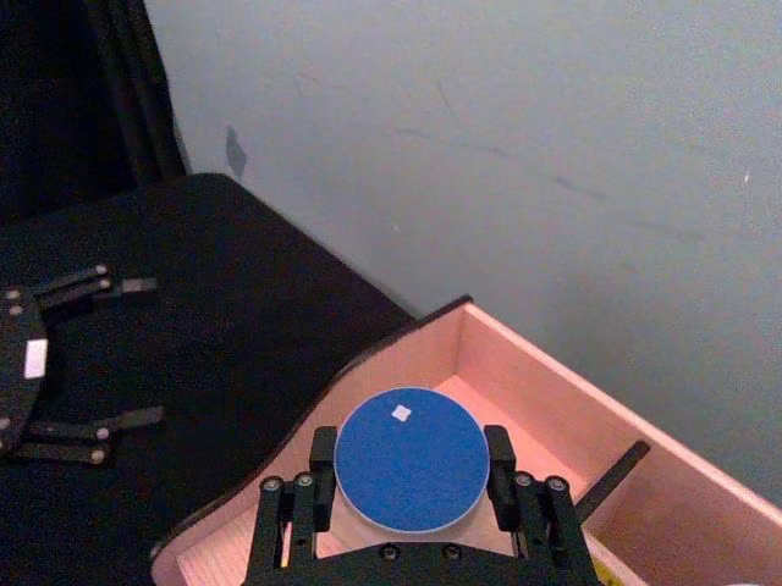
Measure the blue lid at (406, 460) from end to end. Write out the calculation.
Physical size ≈ 4.5 cm
Edge pixels: (334, 460), (488, 460)
Size in pixels = 488 - 334 = 154 px
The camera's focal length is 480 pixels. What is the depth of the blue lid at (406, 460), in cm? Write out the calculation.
Distance = focal length * physical size / size in pixels = 480 * 4.5 / 154 = 14.0 cm
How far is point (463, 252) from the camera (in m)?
0.383
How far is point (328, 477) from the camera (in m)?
0.140
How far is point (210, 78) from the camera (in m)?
0.630
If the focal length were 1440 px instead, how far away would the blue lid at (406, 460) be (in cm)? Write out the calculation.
Distance = focal length * physical size / size in pixels = 1440 * 4.5 / 154 = 42.1 cm
